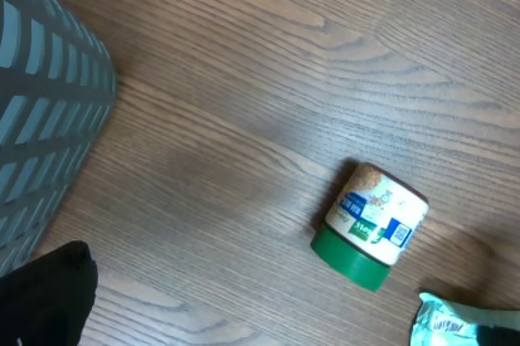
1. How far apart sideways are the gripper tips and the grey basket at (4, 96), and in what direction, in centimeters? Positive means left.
11.4
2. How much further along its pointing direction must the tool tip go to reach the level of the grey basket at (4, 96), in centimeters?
7.7
